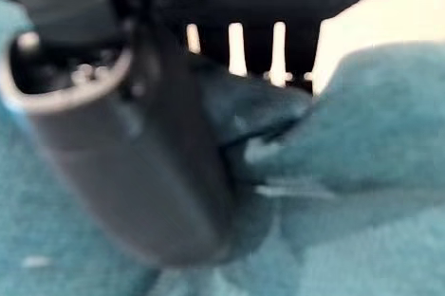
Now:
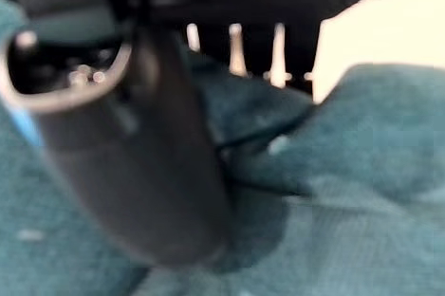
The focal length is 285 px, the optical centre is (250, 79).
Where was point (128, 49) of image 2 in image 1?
moved
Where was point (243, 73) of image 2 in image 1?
moved
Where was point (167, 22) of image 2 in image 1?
on the gripper
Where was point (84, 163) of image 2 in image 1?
on the gripper
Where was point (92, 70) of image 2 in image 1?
moved
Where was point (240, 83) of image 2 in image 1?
moved
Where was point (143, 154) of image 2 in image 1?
on the gripper
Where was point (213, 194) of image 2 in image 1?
on the gripper
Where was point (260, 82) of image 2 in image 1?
on the gripper
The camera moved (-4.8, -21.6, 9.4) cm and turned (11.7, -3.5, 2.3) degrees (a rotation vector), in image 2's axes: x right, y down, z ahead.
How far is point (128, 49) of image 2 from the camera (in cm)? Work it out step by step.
Same point in image 1: it moved, so can't triangulate
Depth: about 6.3 cm
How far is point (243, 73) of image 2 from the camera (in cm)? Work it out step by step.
Same point in image 1: it moved, so can't triangulate
Depth: about 11.1 cm
